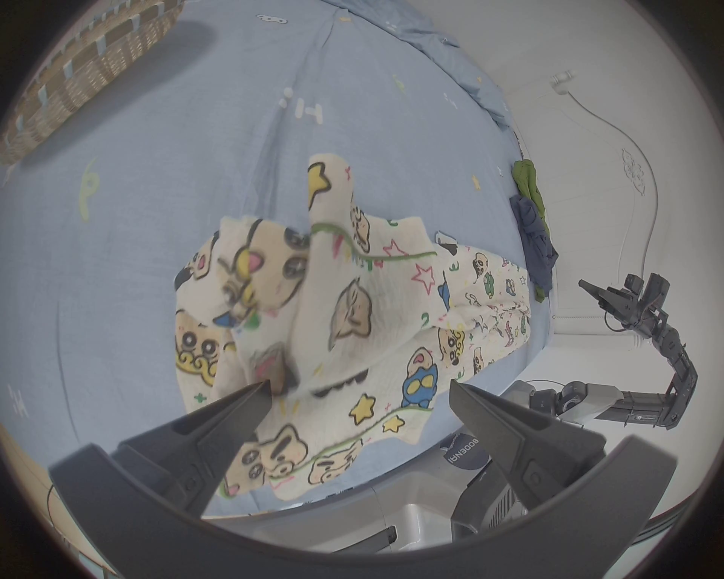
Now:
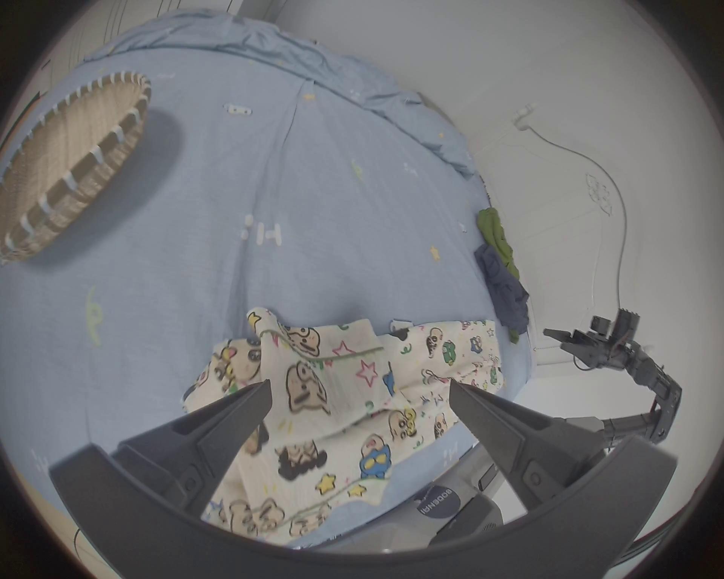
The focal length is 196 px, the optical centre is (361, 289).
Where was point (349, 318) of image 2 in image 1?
[396, 215]
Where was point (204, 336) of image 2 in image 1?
[220, 200]
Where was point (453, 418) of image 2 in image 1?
[488, 358]
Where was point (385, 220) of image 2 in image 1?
[429, 133]
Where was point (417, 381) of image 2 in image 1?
[464, 303]
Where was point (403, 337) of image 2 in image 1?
[453, 251]
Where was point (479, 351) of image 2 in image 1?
[512, 294]
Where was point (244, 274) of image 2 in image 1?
[279, 140]
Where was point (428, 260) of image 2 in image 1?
[470, 186]
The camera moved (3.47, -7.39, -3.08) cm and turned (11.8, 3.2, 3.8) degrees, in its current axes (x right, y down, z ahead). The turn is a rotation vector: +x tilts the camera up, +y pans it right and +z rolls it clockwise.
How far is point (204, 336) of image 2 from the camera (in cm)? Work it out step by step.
In image 1: (220, 200)
Lens distortion: too large to triangulate
Estimated depth ≈ 14.4 cm
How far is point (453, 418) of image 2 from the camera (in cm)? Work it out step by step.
In image 1: (488, 358)
Lens distortion: too large to triangulate
Estimated depth ≈ 27.9 cm
